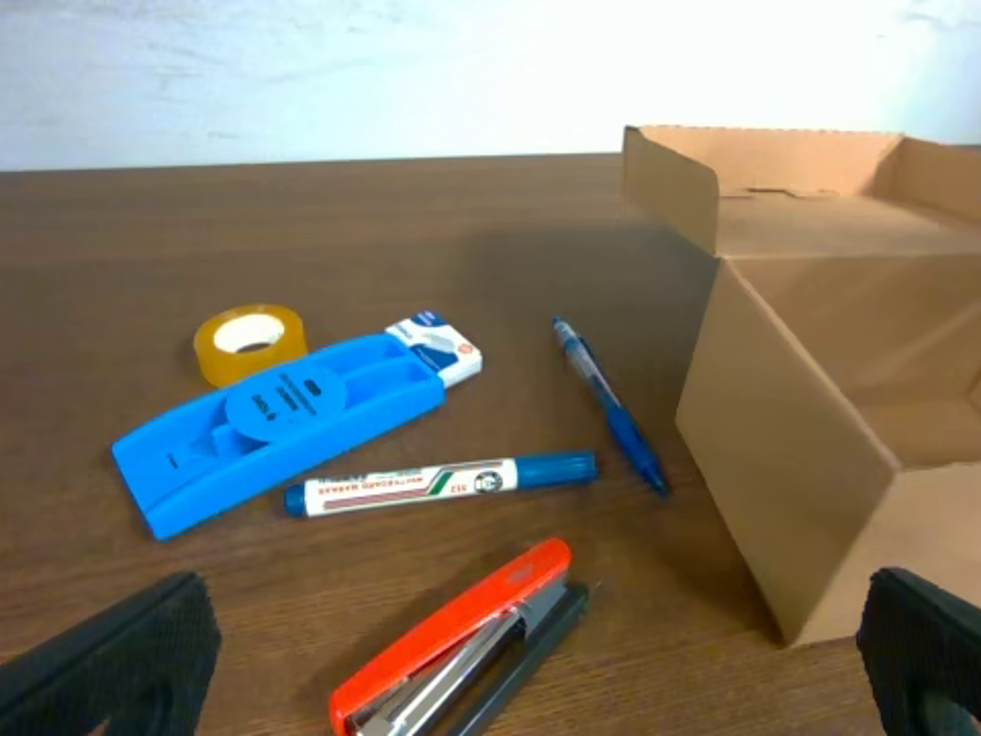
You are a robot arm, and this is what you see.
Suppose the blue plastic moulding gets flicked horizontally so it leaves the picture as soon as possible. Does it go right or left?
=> left
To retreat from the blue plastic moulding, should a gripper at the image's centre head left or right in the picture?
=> right
